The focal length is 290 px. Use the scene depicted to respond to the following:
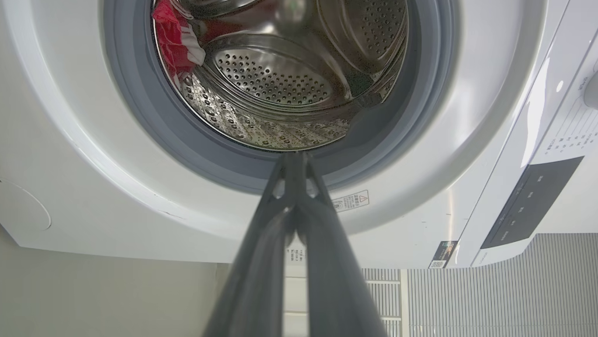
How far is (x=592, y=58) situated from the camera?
0.252 meters

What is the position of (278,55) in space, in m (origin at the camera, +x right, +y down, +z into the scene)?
(-0.050, -0.270, 0.663)

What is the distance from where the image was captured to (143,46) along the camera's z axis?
0.313 meters

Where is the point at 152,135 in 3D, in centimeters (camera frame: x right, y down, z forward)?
(-17.6, -4.0, 33.9)

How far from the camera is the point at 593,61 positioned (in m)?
0.254

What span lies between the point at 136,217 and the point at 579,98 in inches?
21.61

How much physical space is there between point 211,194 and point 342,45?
1.474 feet

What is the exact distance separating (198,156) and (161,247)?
0.181m

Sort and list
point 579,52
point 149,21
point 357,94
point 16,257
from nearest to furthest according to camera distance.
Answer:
point 579,52
point 149,21
point 16,257
point 357,94

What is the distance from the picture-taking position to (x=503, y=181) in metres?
0.344

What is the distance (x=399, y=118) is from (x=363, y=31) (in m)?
0.382

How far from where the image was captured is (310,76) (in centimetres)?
69.3

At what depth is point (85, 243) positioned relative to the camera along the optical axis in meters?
0.456

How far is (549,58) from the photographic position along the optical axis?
251 millimetres

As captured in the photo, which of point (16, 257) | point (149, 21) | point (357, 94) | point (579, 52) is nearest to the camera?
point (579, 52)

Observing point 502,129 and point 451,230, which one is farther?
point 451,230

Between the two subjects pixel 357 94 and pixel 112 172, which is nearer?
pixel 112 172

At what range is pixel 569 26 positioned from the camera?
0.234 m

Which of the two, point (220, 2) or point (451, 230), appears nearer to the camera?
point (451, 230)

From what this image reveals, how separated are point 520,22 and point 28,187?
60.9 cm

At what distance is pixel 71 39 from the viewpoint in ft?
0.902

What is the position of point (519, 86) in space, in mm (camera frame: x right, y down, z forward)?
(215, -79, 268)

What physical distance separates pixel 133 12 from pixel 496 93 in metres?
0.371
